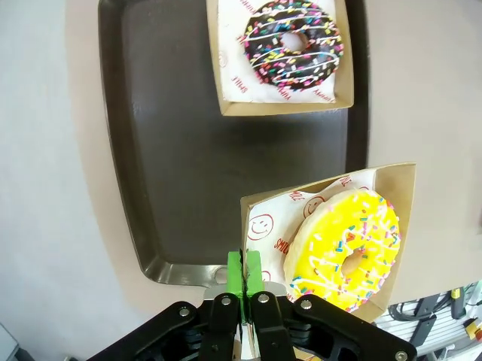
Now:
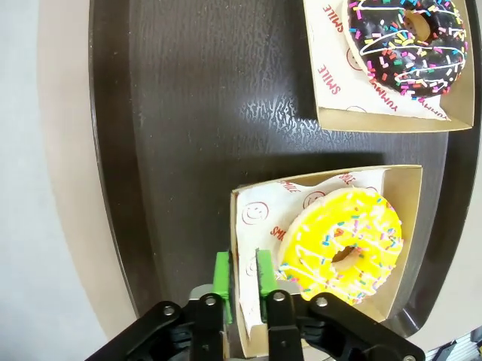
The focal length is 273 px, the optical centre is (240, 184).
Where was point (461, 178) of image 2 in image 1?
[358, 146]
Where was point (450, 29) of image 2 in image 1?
[319, 39]
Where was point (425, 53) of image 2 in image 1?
[294, 60]
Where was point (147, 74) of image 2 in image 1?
[135, 87]
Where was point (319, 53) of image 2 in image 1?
[232, 68]
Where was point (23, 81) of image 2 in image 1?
[59, 91]
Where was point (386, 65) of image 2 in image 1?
[265, 72]
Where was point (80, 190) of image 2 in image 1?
[99, 159]
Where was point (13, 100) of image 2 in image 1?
[53, 103]
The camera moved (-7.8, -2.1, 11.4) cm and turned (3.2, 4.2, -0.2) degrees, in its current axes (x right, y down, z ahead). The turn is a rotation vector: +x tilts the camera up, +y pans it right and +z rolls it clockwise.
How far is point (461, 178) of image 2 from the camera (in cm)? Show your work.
Match in image 1: (358, 146)
Lens distortion: too large to triangulate
Depth by eye: about 17.6 cm
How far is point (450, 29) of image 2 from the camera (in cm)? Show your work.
Match in image 1: (319, 39)
Lens distortion: too large to triangulate
Depth by eye: about 11.4 cm
